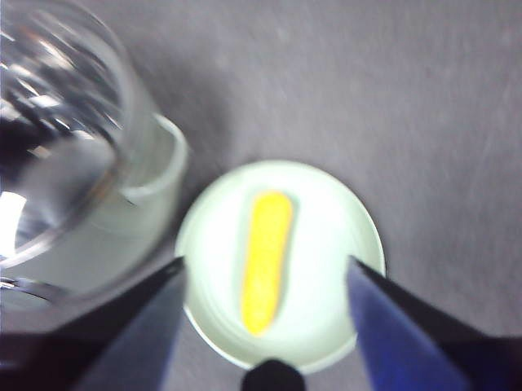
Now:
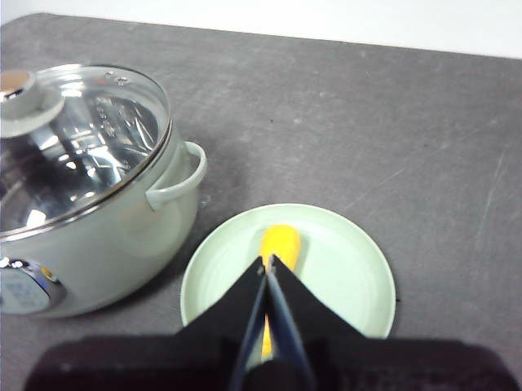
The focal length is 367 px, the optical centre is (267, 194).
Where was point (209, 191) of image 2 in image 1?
[189, 139]
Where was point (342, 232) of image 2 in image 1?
[335, 195]
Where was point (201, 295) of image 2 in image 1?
[194, 269]
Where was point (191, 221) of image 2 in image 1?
[174, 194]
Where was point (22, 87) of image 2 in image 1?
out of view
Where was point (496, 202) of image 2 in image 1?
[494, 148]
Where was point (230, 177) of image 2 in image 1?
[209, 120]
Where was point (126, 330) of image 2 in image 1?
hidden
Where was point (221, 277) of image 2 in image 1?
[212, 247]
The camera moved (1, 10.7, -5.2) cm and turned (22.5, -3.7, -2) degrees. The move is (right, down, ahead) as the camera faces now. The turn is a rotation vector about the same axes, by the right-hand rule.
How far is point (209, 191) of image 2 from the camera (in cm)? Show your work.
Match in image 1: (189, 139)
Lens distortion: small
With the camera's turn undone = (189, 139) rotated by (-22.5, 3.7, 2) degrees = (212, 283)
Disparity in y = 283 − 191 = 92 px
Pixels from centre = 283 − 194 = 89 px
Depth = (focal length × move down − pixels from centre × move ahead) ÷ disparity = (367 × 10.7 − 89 × (-5.2)) ÷ 92 = (3926.9 − (-462.8)) ÷ 92 = 4389.7 ÷ 92 = 47.7 cm
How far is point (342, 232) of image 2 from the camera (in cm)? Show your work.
Match in image 1: (335, 195)
Lens distortion: small
With the camera's turn undone = (335, 195) rotated by (-22.5, 3.7, 2) degrees = (364, 352)
Disparity in y = 352 − 232 = 120 px
Pixels from centre = 352 − 194 = 158 px
Depth = (focal length × move down − pixels from centre × move ahead) ÷ disparity = (367 × 10.7 − 158 × (-5.2)) ÷ 120 = (3926.9 − (-821.6)) ÷ 120 = 4748.5 ÷ 120 = 39.6 cm
